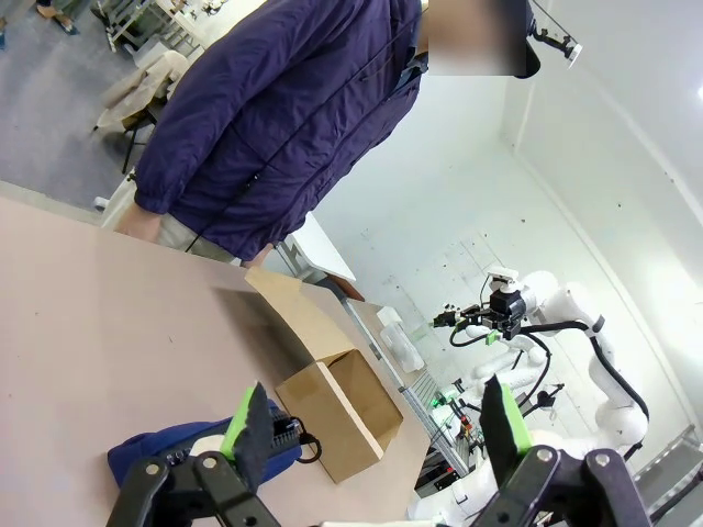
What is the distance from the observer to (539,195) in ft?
11.00

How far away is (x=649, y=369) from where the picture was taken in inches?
114.80

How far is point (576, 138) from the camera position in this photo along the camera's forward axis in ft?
8.00

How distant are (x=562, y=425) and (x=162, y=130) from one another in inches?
147.35

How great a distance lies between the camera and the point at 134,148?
2.24 m

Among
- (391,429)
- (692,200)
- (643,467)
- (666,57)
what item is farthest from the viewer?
(643,467)

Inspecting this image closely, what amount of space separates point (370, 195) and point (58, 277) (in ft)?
9.93

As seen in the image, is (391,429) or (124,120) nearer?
(391,429)

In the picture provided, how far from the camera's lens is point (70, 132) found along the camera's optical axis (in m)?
1.68

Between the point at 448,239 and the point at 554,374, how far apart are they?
5.145 feet

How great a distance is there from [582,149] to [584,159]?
9.4 centimetres

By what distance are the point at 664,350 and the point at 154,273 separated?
4066 millimetres

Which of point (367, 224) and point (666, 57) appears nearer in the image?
point (666, 57)

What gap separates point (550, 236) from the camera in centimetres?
329.6

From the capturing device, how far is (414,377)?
239.1 centimetres

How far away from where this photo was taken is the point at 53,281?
12.94 inches

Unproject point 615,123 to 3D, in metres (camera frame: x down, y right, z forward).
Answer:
(-0.882, 1.592, 1.918)

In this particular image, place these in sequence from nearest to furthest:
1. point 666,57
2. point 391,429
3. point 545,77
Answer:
point 391,429 < point 666,57 < point 545,77

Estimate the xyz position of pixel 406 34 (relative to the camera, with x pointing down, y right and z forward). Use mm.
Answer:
(-438, 103, 649)

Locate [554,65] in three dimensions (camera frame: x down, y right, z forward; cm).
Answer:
(-129.6, 128.4, 206.7)

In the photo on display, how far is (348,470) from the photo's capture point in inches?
21.87

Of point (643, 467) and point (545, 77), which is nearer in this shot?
point (545, 77)

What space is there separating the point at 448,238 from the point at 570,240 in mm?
1146
